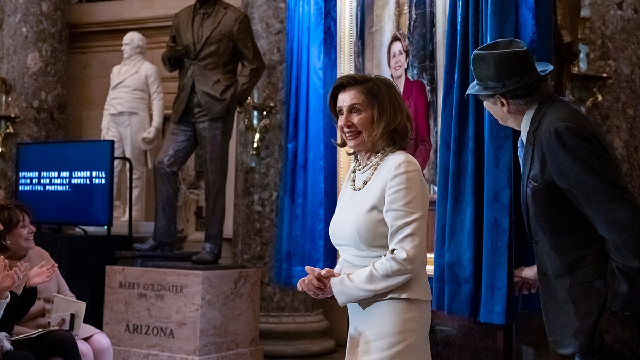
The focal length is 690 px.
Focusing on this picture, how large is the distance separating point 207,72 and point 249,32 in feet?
1.35

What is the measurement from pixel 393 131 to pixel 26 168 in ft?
16.2

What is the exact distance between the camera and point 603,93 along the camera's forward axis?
130 inches

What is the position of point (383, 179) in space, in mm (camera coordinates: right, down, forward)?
(180, -2, 1976)

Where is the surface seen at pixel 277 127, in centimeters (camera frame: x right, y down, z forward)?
(-34, -42, 557)

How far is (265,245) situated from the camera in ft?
18.3

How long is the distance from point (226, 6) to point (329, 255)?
194 cm

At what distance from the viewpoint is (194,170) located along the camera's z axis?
687cm

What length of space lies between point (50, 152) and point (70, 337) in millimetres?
2920

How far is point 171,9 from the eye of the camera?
281 inches

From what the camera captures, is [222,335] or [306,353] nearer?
[222,335]

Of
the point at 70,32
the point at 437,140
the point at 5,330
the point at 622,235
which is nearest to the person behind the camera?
the point at 622,235

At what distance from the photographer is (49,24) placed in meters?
7.02

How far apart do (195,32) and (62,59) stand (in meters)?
2.89

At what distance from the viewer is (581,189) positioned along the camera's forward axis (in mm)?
1936

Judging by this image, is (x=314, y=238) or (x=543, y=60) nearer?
(x=543, y=60)

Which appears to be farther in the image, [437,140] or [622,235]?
[437,140]

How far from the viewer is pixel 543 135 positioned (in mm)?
2031

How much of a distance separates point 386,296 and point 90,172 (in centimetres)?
435

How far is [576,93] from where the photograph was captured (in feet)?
10.8

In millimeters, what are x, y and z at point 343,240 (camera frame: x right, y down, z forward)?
(69, 178, 2055)

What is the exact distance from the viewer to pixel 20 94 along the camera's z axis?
22.3 ft

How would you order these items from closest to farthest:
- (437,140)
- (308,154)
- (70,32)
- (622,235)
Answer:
(622,235) → (437,140) → (308,154) → (70,32)
